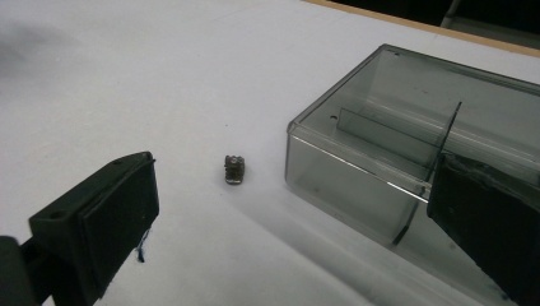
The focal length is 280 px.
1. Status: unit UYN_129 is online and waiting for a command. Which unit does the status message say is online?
The status message says unit UYN_129 is online.
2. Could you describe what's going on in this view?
Two dark gripper fingers reach in from the lower left and the right over a whitish surface. A small dark object sits between them, and a clear box stands on the right, partly behind the right finger.
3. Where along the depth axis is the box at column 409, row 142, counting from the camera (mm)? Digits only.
192
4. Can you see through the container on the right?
Yes, it is made of a clear, see-through material.
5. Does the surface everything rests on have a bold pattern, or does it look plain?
It looks plain and whitish, with only some soft shading and faint creases.
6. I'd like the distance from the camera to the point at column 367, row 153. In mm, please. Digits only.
183
